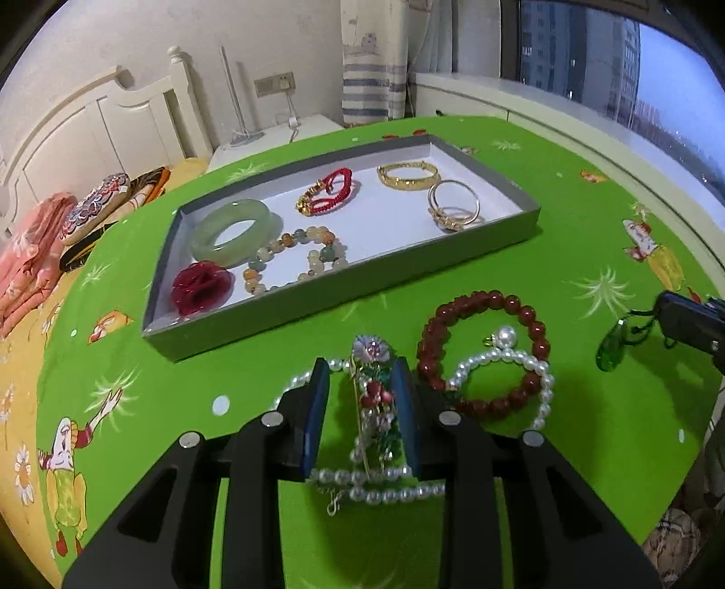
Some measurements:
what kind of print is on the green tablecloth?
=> it has colorful cartoon figures and pale starburst shapes on it.
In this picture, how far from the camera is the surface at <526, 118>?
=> ~38.6 cm
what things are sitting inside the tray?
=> there's a pale green bangle, a multicolored beaded bracelet, a red flower, a red bracelet and two gold-colored bangles.
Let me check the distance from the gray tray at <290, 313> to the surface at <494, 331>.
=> ~12.0 cm
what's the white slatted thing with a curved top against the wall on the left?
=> a bed headboard
